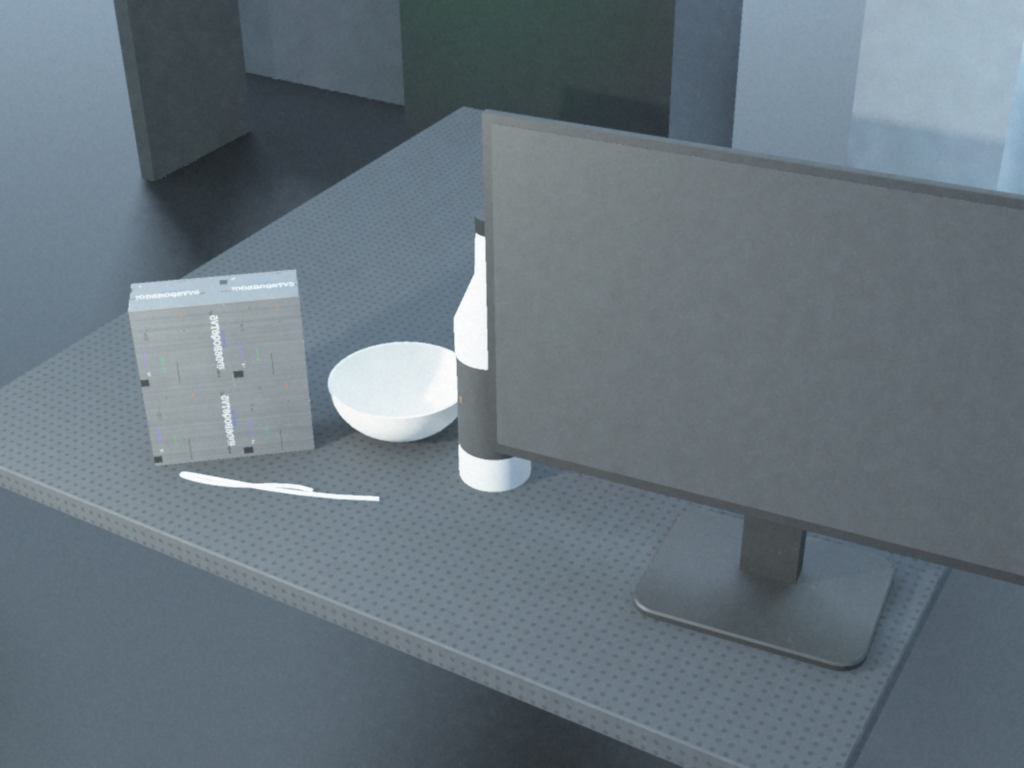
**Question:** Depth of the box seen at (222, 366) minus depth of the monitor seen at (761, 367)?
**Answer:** about 0.25 meters

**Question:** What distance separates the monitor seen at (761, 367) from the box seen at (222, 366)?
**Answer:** about 0.58 meters

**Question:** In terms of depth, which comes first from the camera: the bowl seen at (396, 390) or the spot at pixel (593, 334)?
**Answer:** the spot at pixel (593, 334)

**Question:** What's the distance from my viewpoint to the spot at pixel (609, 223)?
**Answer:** about 1.23 meters

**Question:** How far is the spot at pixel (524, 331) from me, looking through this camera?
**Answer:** about 1.32 meters

